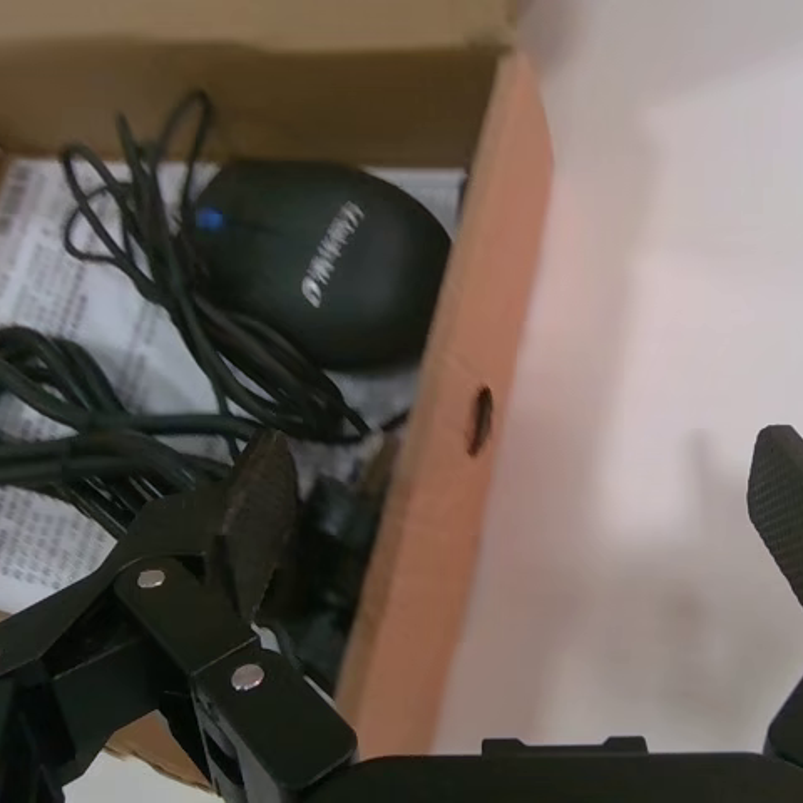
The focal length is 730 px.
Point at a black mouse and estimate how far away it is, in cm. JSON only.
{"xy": [322, 246], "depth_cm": 20.2}
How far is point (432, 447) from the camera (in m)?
0.17
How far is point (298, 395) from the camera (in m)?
0.21
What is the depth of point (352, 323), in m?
0.20
